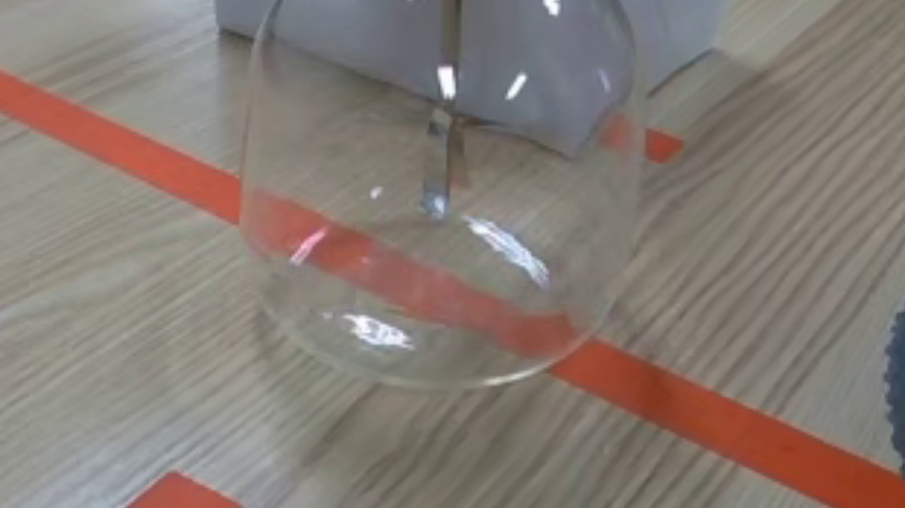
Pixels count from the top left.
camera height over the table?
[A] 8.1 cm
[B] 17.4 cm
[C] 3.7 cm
B
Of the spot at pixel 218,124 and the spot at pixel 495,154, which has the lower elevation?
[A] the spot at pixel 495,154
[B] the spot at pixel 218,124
B
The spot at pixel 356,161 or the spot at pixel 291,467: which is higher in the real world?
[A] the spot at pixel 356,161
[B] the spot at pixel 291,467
A
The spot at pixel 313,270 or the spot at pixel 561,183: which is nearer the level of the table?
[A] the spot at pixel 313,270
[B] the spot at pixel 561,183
A
